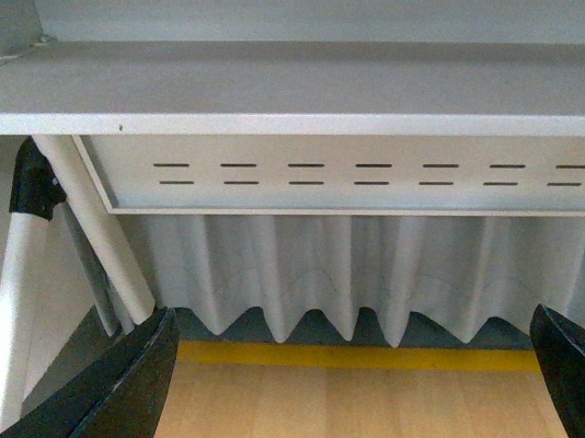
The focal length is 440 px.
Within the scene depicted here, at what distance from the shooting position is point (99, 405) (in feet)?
0.231

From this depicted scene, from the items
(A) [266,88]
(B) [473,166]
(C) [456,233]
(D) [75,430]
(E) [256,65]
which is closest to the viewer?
(D) [75,430]

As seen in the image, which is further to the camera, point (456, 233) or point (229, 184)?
point (456, 233)

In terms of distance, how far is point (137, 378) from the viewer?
0.081 metres

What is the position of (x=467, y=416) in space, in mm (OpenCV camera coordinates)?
(285, 323, 699)

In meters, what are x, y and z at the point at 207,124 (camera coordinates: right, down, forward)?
(-0.069, -0.077, 0.360)

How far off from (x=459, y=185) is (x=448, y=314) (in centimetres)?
30.5

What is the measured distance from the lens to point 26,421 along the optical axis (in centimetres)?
6.7

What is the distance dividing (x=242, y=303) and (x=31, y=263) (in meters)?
0.396

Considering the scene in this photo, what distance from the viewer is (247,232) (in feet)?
2.446

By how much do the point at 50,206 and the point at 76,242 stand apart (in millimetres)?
149

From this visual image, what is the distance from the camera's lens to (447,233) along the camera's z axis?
0.701m

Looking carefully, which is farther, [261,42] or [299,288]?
[299,288]

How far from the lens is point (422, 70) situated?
0.449 m

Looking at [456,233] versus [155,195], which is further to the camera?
[456,233]

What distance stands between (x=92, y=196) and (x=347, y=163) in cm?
32.1

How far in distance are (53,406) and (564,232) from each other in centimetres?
70.5

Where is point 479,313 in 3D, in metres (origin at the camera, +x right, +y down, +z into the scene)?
(0.325, 0.165, 0.746)

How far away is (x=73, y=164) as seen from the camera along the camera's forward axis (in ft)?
1.729

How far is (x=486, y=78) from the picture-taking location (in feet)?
1.402

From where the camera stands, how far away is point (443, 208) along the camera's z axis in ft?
1.929

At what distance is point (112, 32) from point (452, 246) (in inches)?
23.06

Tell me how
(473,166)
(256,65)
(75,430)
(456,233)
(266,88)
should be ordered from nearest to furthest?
(75,430) → (266,88) → (256,65) → (473,166) → (456,233)
